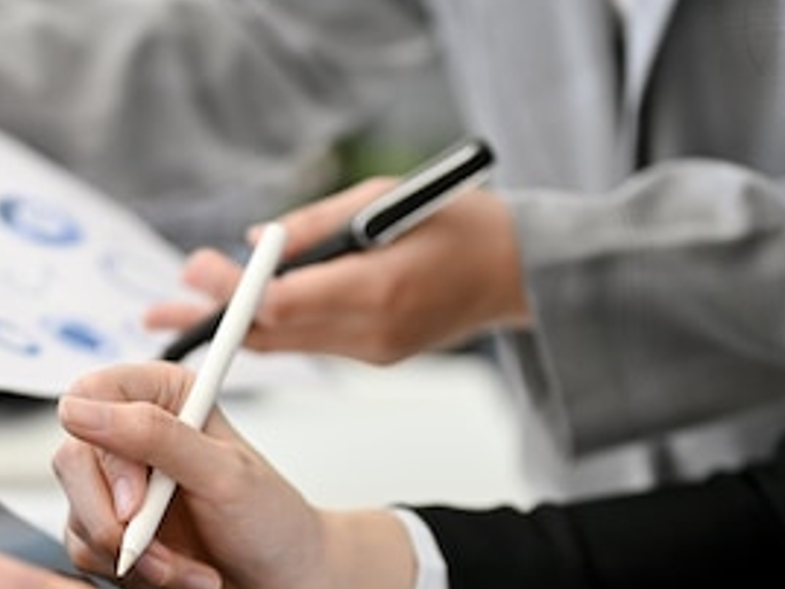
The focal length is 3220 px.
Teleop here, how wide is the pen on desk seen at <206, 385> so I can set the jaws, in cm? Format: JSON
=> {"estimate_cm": 1}
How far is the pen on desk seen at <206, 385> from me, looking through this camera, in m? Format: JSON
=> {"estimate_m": 1.21}
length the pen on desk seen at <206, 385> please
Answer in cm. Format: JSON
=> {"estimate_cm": 15}
